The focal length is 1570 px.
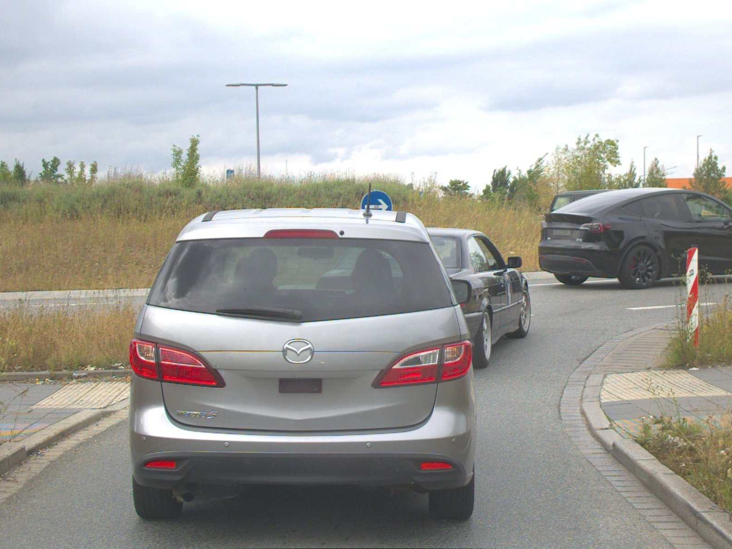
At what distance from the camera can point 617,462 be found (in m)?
10.1

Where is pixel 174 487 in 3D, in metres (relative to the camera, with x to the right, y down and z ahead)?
(-0.89, 0.98, 7.27)

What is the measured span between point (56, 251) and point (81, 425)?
64.1 feet

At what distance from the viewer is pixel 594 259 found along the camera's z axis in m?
24.4

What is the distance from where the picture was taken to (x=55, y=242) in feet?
102

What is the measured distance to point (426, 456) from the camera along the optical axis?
285 inches

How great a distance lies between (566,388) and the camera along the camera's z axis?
46.2 ft

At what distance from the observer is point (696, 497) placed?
823 cm

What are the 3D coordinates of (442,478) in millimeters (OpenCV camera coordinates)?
(352, 940, 7268)

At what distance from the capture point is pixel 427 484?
23.9ft

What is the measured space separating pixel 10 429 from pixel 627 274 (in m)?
15.3

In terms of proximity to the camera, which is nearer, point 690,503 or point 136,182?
point 690,503

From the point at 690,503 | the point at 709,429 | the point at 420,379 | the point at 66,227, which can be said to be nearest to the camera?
the point at 420,379

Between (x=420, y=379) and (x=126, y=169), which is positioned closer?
(x=420, y=379)

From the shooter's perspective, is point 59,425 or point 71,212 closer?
point 59,425

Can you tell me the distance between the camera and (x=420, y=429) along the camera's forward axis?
287 inches

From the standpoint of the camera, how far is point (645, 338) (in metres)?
17.8

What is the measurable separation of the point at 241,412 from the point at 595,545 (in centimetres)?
181

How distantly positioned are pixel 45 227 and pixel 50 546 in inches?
1024

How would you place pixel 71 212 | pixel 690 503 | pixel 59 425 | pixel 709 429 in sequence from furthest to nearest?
pixel 71 212 > pixel 59 425 > pixel 709 429 > pixel 690 503

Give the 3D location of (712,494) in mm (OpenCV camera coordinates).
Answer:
(1817, 1147, 8252)

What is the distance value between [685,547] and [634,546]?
25 centimetres

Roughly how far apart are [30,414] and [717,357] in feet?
21.5
